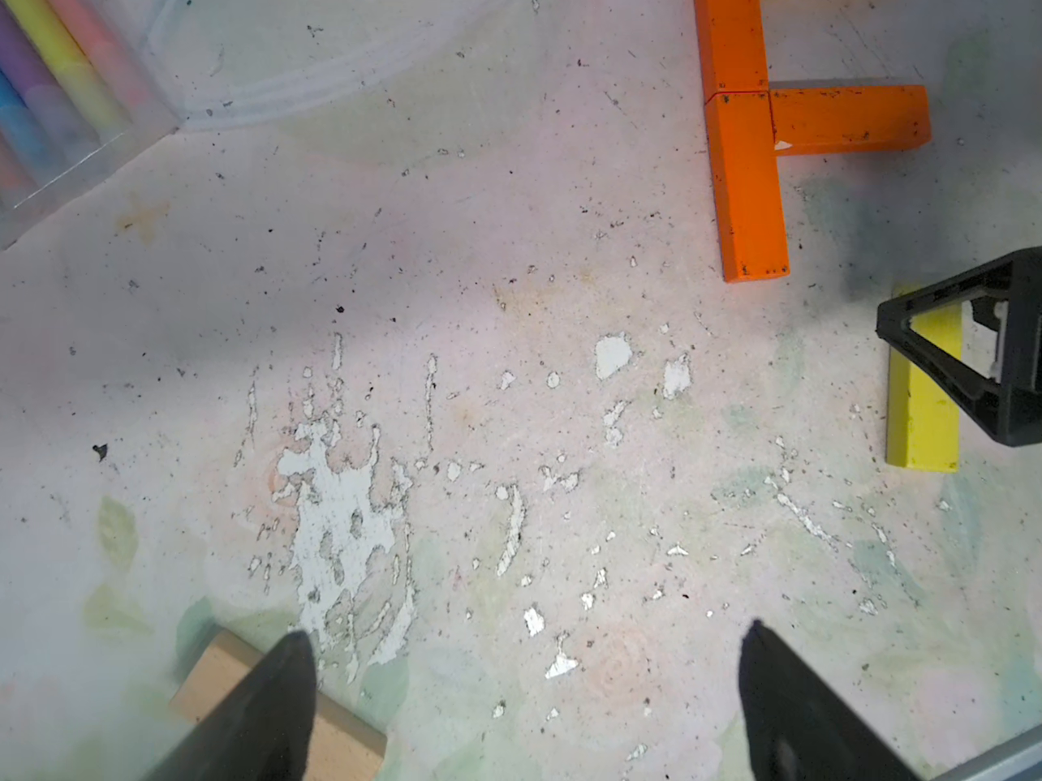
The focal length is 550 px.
### Please check if the long orange block at x=854, y=118's width goes beyond 5 cm.
no

### How far would I have to move to get from the long orange block at x=854, y=118 to the yellow wooden block at x=925, y=414 in a straight line, in centimetres?
The distance separating the long orange block at x=854, y=118 and the yellow wooden block at x=925, y=414 is roughly 14.7 cm.

